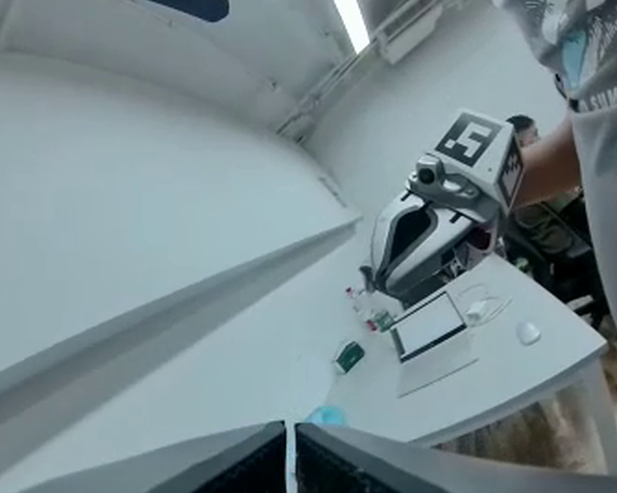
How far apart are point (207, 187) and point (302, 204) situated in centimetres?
108.8

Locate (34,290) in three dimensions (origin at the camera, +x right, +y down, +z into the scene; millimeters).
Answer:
(-609, 78, 454)

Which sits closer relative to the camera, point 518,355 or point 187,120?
point 518,355

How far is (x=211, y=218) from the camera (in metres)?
1.23

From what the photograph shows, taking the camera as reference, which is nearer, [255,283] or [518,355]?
[518,355]

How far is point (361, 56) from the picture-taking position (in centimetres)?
303.7

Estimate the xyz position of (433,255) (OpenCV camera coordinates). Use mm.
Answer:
(110, 6, 236)

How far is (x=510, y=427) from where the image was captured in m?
1.00

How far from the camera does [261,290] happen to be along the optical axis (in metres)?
1.29

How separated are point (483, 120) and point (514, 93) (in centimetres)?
428.6

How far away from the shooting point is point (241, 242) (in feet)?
4.20

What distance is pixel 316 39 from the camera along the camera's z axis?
9.188ft

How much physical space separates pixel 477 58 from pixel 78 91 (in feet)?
14.30

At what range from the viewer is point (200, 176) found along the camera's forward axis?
4.618ft

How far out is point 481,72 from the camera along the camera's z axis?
10.516ft

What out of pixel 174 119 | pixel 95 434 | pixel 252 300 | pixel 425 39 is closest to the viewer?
pixel 95 434

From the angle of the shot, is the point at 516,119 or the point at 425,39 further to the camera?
the point at 425,39

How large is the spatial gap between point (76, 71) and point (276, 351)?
1.87 meters

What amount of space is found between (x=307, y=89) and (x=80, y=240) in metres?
3.63

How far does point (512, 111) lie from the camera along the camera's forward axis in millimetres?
3123

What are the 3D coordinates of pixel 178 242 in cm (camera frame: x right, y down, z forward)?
(-47.3, -2.2, 95.9)

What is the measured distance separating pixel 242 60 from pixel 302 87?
1.16 m

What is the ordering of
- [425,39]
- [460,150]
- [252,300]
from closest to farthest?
[460,150], [252,300], [425,39]
